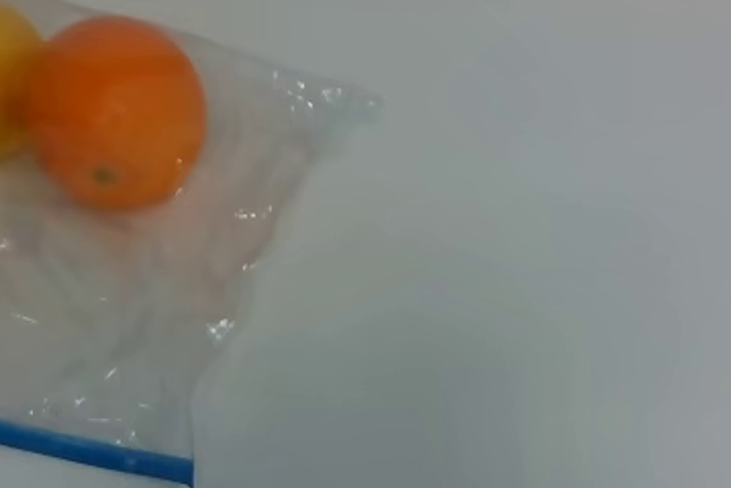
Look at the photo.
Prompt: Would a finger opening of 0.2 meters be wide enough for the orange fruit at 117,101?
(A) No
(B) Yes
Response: (B)

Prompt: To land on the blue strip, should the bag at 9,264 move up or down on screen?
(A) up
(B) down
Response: (B)

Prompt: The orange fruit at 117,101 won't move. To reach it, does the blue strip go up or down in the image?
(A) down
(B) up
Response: (B)

